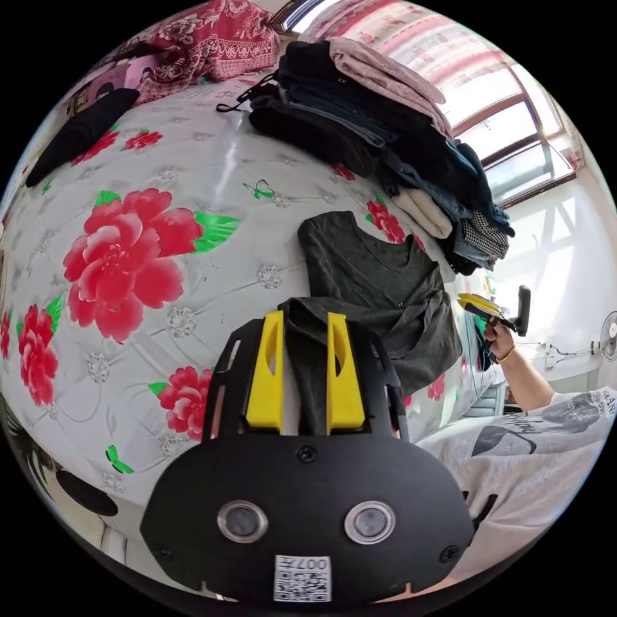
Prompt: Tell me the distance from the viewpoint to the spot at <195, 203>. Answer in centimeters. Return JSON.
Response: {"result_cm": 20.0}

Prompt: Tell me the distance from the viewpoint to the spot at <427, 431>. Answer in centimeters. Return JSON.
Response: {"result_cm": 32.4}

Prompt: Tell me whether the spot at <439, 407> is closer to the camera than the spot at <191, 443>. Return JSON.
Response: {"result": false}

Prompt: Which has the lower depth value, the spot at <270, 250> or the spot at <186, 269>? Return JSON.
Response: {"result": "spot at <186, 269>"}

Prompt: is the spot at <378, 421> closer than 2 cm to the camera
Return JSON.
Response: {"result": false}

